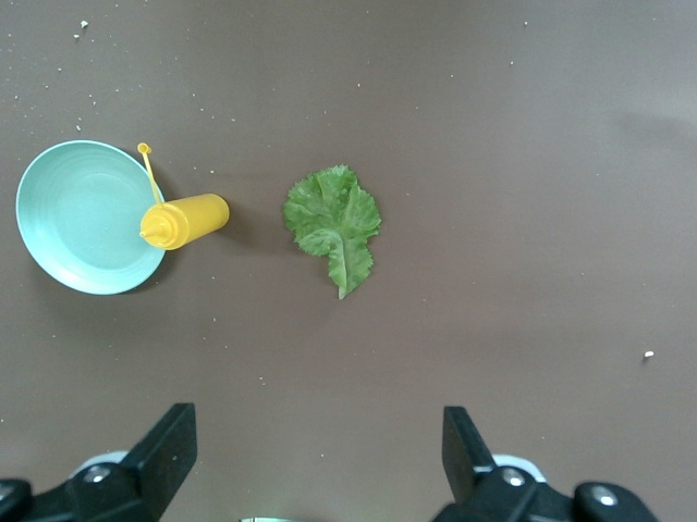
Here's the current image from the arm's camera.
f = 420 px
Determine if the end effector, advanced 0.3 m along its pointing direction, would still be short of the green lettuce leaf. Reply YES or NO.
YES

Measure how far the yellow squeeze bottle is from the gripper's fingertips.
about 0.315 m

